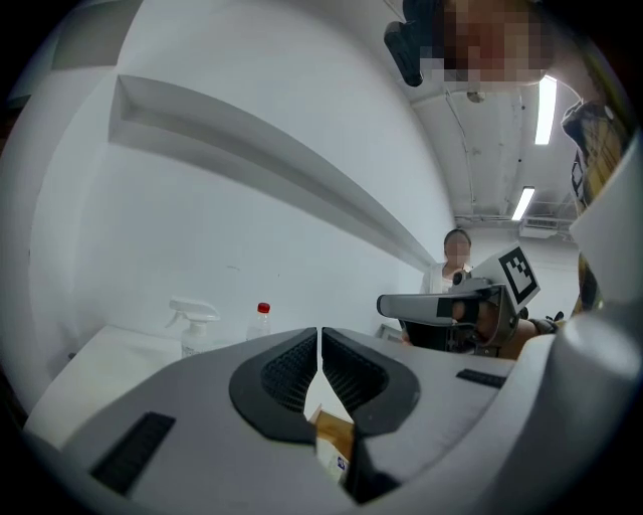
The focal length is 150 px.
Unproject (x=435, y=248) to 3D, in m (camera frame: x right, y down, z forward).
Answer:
(1.345, -0.079, 1.542)

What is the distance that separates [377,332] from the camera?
1.123m

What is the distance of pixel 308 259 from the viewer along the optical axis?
655 mm

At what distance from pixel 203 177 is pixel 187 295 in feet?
1.234

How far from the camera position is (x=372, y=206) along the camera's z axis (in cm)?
73.8

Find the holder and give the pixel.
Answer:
[335, 435]

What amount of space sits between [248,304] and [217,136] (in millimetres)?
605

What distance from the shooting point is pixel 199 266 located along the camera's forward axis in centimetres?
40.0

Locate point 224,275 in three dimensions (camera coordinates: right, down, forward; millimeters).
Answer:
(-322, 65, 451)

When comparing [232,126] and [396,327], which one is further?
[396,327]

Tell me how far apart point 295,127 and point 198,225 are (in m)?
0.432

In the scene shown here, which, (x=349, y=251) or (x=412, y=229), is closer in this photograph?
(x=349, y=251)

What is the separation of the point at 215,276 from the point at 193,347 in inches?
11.36

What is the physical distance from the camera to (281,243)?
0.572 meters

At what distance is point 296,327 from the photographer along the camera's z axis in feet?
2.107

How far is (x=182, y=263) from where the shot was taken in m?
0.366

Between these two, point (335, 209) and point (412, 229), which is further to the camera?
point (412, 229)

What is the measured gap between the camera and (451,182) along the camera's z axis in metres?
2.065
